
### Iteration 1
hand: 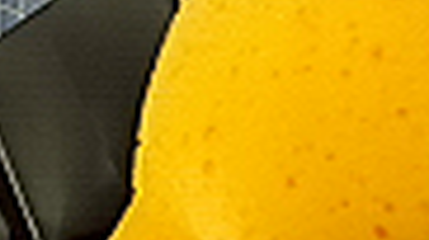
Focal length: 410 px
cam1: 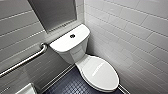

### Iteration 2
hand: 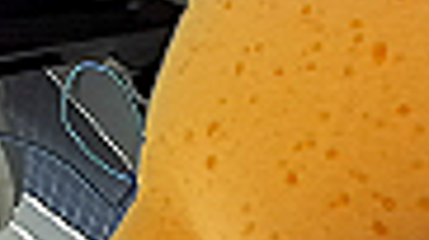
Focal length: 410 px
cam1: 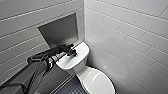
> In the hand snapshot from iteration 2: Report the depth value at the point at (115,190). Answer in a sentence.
From the lens, the point at (115,190) is about 103.9 cm away.
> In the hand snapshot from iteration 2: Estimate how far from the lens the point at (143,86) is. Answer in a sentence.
The camera is separated from the point at (143,86) by 53.4 cm.
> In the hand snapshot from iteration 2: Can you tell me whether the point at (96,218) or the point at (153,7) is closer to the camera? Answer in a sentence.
In the depth comparison of the point at (96,218) and the point at (153,7), the closer one is the point at (153,7).
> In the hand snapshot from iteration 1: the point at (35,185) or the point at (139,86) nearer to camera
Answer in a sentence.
When the point at (35,185) and the point at (139,86) are compared by distance to the camera, the closer is the point at (139,86).
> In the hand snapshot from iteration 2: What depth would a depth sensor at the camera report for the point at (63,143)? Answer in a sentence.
The depth of the point at (63,143) is 108.6 cm.
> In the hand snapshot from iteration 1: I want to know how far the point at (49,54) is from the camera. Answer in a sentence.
Measured from the camera, the point at (49,54) is 41.9 cm away.
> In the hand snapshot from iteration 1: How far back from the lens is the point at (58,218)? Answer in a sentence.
From where the picture was taken, the point at (58,218) is about 47.0 cm away.
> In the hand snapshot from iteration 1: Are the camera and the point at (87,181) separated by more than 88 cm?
no
